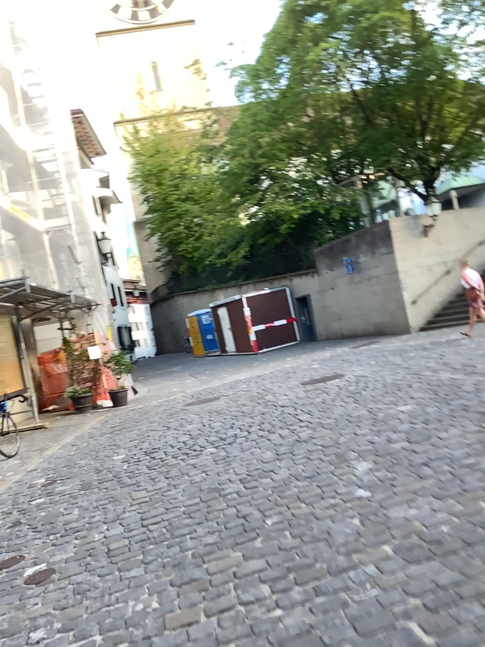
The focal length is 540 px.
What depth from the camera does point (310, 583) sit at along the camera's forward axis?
251 centimetres

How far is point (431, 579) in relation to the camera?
234 centimetres

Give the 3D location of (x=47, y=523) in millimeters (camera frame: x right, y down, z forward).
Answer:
(-1542, 1648, 4273)

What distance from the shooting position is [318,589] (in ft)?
8.05

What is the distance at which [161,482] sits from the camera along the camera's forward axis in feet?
15.4

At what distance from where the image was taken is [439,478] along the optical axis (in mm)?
3469

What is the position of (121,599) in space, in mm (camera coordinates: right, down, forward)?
(-627, 1474, 2797)

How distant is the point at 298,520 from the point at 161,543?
34.7 inches

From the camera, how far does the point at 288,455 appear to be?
15.6 ft

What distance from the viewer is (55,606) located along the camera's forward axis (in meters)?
2.87

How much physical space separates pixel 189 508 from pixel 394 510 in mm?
1524

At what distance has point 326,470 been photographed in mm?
4129

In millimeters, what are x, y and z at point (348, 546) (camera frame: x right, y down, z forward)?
(561, 1199, 2801)

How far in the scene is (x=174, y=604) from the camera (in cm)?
263
